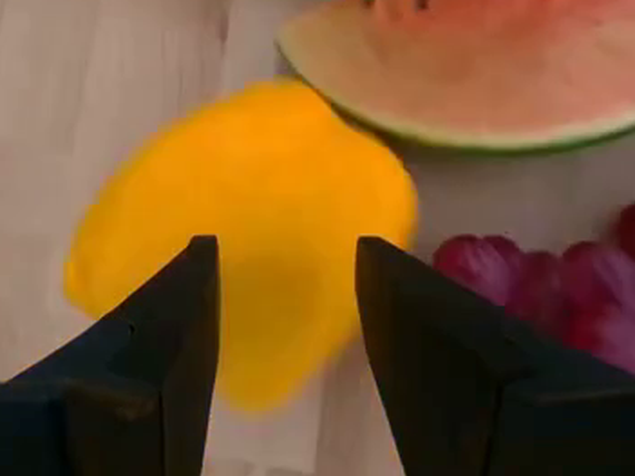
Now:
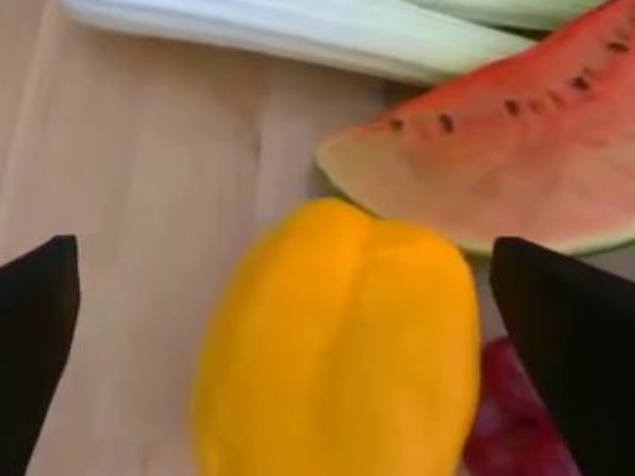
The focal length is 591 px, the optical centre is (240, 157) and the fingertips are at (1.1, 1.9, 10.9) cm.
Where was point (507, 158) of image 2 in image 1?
[485, 39]
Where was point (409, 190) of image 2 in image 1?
[373, 76]
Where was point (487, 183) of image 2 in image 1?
[460, 68]
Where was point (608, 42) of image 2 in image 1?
out of view
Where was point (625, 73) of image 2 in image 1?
out of view
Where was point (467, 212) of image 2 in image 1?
[434, 100]
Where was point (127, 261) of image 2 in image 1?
[80, 154]
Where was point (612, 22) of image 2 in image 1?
out of view
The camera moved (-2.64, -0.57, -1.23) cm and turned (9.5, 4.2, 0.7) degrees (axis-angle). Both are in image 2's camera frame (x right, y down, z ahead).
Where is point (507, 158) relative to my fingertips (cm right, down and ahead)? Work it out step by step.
Match in image 1: (485, 39)
Lens distortion: small
With the camera's turn undone = (485, 39) rotated by (-9.5, -4.2, -0.7) degrees = (431, 138)
Disparity in x = 431 - 507 = -76 px
Pixels from centre = 431 - 240 = 191 px
Depth = (focal length * move right - pixels from centre * move ahead) / disparity = (591 * (-2.64) - 191 * (-1.23)) / (-76) = (-1560.24 - (-234.93)) / (-76) = -1325.31 / (-76) = 17.4 cm
Right of the camera = (x - centre x) * depth / focal length = (507 - 240) * 17.4 / 591 = 7.9 cm
Down from the camera = (y - centre y) * depth / focal length = (158 - 157) * 17.4 / 591 = 0.0 cm
Offset = (right, down, depth) - fingertips = (7.9, 0.0, 17.4) - (1.1, 1.9, 10.9) = (6.8, -1.9, 6.5) cm
If I closed now, would that point be between the fingertips? no
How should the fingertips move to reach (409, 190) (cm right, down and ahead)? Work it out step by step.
Match in image 1: (373, 76)
Lens distortion: small
With the camera's turn undone = (373, 76) rotated by (-9.5, -4.2, -0.7) degrees = (327, 174)
Disparity in x = 327 - 409 = -82 px
Pixels from centre = 327 - 240 = 87 px
Depth = (focal length * move right - pixels from centre * move ahead) / disparity = (591 * (-2.64) - 87 * (-1.23)) / (-82) = (-1560.24 - (-107.01)) / (-82) = -1453.23 / (-82) = 17.7 cm
Right of the camera = (x - centre x) * depth / focal length = (409 - 240) * 17.7 / 591 = 5.1 cm
Down from the camera = (y - centre y) * depth / focal length = (190 - 157) * 17.7 / 591 = 1.0 cm
Offset = (right, down, depth) - fingertips = (5.1, 1.0, 17.7) - (1.1, 1.9, 10.9) = (4.0, -0.9, 6.8) cm
If I closed now, would that point be between the fingertips? no
